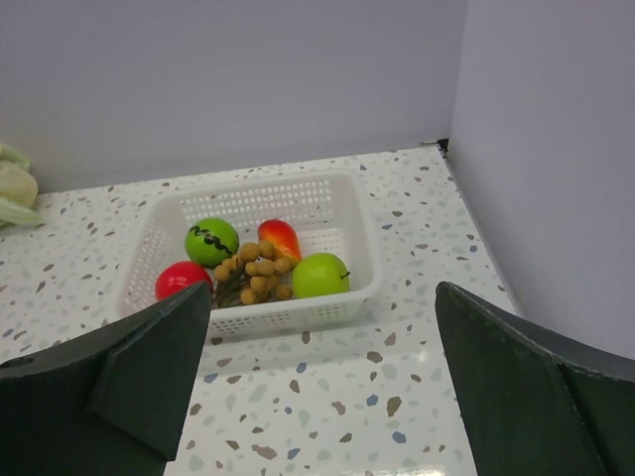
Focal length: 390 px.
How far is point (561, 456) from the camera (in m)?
0.072
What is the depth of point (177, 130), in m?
0.811
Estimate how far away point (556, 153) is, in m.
0.470
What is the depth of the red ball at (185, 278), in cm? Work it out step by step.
Physical size ~ 6.8 cm
Endpoints: (156, 283), (207, 275)
Size in pixels = sqrt((207 - 156)**2 + (283 - 275)**2) = 52 px
Depth = focal length * physical size / size in pixels = 390 * 6.8 / 52 = 51.0 cm
